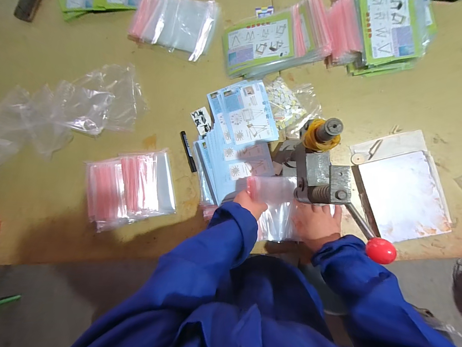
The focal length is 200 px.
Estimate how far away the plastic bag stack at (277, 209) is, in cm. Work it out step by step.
Edge pixels: (271, 176), (271, 241)
Physical size ≈ 17.5 cm
Size in the image = 241 - 176 = 65 px
Depth = focal length · physical size / size in the image = 200 · 17.5 / 65 = 53.8 cm
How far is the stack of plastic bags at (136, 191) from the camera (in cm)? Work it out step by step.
Edge pixels: (86, 199), (172, 180)
Physical size ≈ 27.2 cm
Size in the image = √((172 - 86)² + (199 - 180)²) = 88 px
Depth = focal length · physical size / size in the image = 200 · 27.2 / 88 = 61.8 cm
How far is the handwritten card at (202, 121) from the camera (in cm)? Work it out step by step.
Edge pixels: (197, 109), (207, 132)
Physical size ≈ 8.2 cm
Size in the image = √((207 - 197)² + (132 - 109)²) = 25 px
Depth = focal length · physical size / size in the image = 200 · 8.2 / 25 = 65.6 cm
